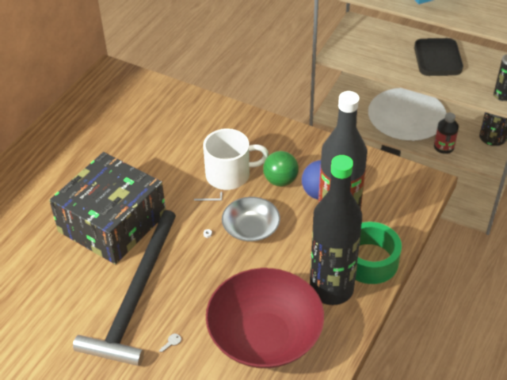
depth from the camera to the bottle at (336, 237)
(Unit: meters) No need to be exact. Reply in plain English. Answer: The estimated depth of the bottle at (336, 237) from the camera is 1.3 meters.
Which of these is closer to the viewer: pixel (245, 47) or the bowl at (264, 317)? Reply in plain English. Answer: When pixel (245, 47) and the bowl at (264, 317) are compared by distance to the camera, the closer is the bowl at (264, 317).
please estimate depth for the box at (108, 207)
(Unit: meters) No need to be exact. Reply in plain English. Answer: In this image, the depth of the box at (108, 207) is roughly 1.5 meters.
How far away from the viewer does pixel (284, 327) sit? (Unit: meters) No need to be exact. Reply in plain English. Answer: The range from the camera to pixel (284, 327) is 1.4 meters.
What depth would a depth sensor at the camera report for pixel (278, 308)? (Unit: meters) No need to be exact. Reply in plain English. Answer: Pixel (278, 308) lies at roughly 1.4 meters from the camera.
